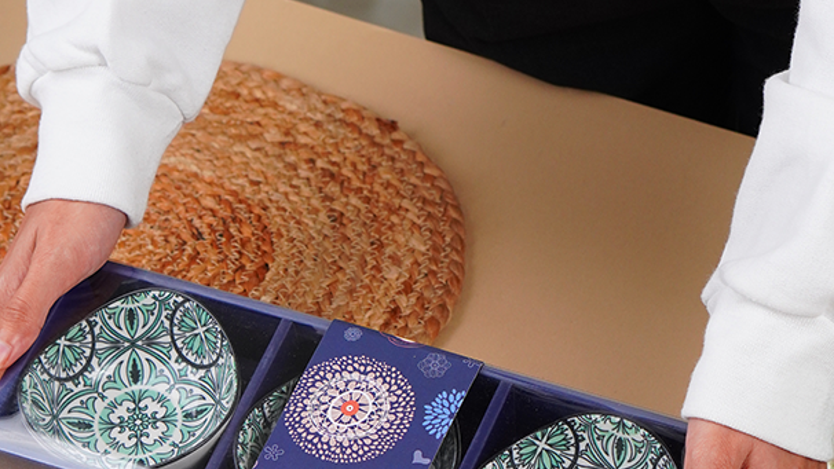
[request] What depth would a depth sensor at the camera report for the white knit cuff at 99,139?
Options: 35.6in | 63.3in | 112.8in
[reply] 35.6in
